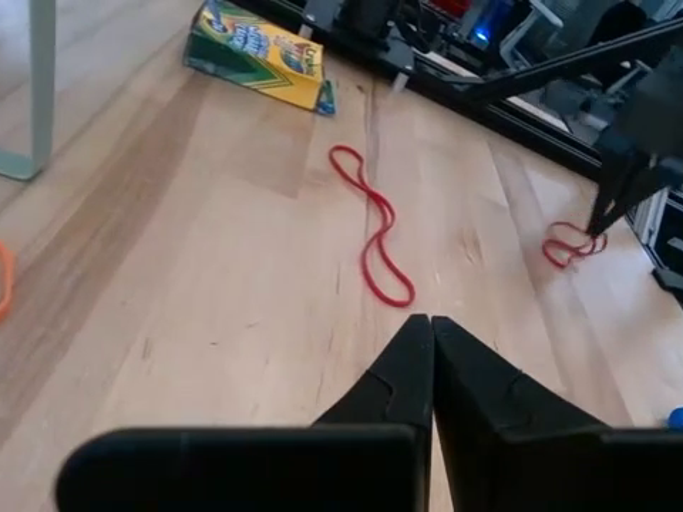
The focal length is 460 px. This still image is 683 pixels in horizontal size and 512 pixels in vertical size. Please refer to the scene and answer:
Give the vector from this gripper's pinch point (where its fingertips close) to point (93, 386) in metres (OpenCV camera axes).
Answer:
(-0.107, 0.025, 0.059)

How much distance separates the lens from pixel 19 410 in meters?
0.154

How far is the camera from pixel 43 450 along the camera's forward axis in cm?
14.8

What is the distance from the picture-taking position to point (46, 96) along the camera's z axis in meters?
0.198

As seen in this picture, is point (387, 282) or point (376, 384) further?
point (387, 282)

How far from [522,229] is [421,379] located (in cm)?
34.4

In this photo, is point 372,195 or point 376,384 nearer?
point 376,384

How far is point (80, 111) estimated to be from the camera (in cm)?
26.4

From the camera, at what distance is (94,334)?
0.590 feet

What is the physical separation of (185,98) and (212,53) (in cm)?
5.2

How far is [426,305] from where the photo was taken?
264 millimetres

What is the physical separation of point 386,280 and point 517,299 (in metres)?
0.104

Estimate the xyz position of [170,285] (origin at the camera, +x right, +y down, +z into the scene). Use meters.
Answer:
(-0.073, 0.013, 0.207)

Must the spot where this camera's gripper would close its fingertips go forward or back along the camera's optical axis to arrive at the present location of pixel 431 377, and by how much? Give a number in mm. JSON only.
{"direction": "back", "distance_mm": 32}

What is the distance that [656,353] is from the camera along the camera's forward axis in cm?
33.2

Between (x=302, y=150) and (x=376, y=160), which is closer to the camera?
(x=302, y=150)

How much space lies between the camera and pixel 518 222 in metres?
0.389

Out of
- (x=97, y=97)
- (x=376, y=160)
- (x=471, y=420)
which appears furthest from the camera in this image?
(x=376, y=160)

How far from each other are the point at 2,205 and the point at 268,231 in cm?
11.3

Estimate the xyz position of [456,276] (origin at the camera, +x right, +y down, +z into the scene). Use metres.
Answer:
(0.076, 0.014, 0.297)

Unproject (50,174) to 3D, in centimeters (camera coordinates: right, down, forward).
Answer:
(-13.3, -3.8, 22.5)

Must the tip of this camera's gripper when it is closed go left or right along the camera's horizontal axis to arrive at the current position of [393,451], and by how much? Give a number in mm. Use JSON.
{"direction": "left", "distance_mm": 18}

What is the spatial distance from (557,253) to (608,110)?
122 millimetres

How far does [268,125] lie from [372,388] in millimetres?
290

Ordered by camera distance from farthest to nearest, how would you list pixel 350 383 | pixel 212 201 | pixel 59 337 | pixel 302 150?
pixel 302 150 > pixel 212 201 > pixel 350 383 > pixel 59 337

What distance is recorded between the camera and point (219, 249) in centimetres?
23.3

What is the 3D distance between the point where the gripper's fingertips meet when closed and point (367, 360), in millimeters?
116
